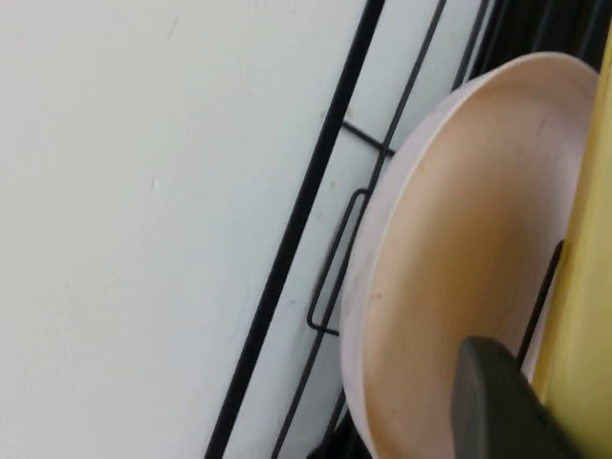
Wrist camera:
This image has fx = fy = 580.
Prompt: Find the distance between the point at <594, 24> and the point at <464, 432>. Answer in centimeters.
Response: 35.9 cm

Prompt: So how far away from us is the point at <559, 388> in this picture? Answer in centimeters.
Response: 10.7 cm

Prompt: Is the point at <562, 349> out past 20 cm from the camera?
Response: no

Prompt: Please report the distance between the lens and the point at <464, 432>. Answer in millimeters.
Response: 104 mm

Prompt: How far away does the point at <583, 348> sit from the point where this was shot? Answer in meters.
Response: 0.102 m

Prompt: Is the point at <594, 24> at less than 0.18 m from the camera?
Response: no

